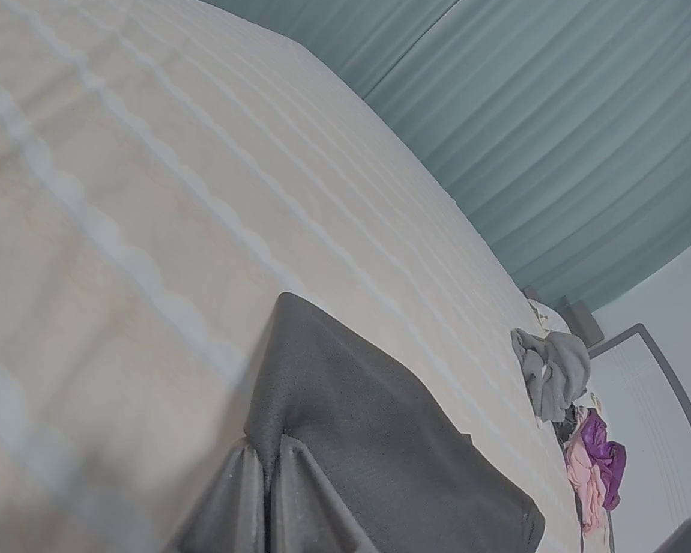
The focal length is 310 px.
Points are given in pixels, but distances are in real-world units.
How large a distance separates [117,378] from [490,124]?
168.1cm

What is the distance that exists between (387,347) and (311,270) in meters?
0.083

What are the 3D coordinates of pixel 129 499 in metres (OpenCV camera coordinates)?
(-0.064, 0.072, 0.069)

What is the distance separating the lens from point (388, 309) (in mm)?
272

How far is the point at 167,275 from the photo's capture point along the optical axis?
12.6cm

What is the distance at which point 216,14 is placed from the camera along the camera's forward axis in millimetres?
543

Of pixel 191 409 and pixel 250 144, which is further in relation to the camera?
pixel 250 144

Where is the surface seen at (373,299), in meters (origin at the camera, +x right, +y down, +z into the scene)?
(0.023, 0.019, 0.259)

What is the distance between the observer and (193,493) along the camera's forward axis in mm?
86

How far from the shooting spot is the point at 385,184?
51.7 centimetres

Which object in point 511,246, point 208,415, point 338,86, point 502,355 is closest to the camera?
point 208,415

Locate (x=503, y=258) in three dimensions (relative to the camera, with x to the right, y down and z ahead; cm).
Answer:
(85.0, -9.7, 164.3)

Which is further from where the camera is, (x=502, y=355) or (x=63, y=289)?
(x=502, y=355)

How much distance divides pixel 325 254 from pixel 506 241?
161.5 centimetres

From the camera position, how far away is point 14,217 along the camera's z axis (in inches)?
3.07

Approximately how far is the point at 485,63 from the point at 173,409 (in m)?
1.700

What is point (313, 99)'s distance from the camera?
536 mm

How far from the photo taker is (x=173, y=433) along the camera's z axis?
0.303ft

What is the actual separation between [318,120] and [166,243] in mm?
395

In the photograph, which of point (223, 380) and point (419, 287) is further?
point (419, 287)

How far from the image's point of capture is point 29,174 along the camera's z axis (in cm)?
9.0

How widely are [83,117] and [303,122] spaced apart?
1.022 feet

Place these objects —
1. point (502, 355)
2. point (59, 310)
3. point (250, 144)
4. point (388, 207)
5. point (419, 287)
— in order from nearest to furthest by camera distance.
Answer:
point (59, 310) < point (250, 144) < point (419, 287) < point (388, 207) < point (502, 355)
